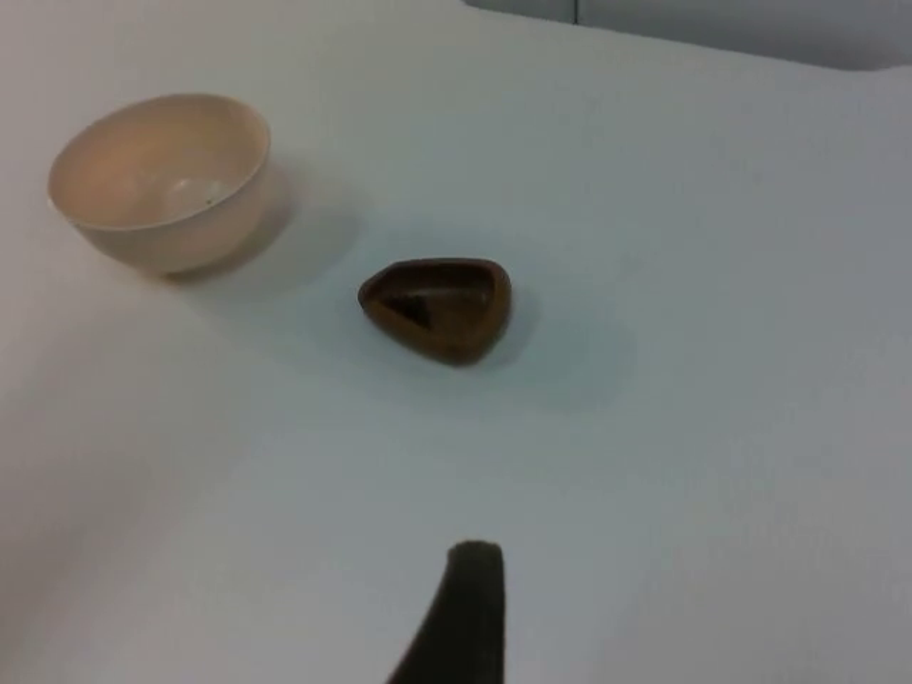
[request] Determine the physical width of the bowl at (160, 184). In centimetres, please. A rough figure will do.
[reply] 14cm
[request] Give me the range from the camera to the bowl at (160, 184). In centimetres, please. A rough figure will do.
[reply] 63cm
